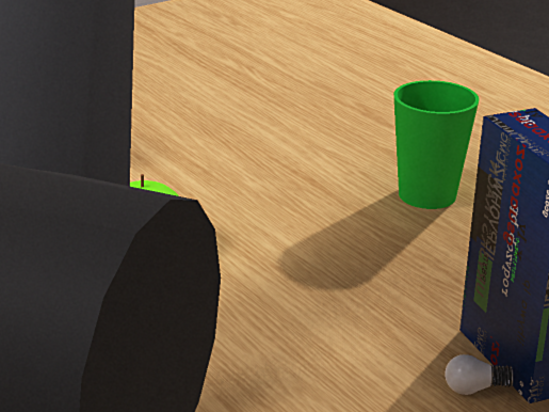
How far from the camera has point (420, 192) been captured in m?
0.999

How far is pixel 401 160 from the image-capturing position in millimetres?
999

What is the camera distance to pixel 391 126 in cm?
115.4

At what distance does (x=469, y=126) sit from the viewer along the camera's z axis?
975 millimetres

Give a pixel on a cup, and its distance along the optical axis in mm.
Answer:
(432, 140), 968 mm

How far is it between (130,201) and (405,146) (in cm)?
66.1

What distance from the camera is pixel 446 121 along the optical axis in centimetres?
95.8

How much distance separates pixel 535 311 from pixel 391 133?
0.416 meters

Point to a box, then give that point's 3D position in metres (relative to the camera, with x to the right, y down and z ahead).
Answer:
(536,250), at (0.161, 0.027, 0.735)

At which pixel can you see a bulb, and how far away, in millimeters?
(475, 375), 768 millimeters

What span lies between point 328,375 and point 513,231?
0.156 metres

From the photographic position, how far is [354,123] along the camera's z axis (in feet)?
3.802

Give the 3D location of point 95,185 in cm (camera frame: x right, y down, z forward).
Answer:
(-5.3, -0.6, 35.2)

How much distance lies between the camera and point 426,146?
38.29 inches

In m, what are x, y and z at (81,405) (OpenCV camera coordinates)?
(-0.051, 0.053, 0.314)

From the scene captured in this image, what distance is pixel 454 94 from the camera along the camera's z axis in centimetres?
101.0
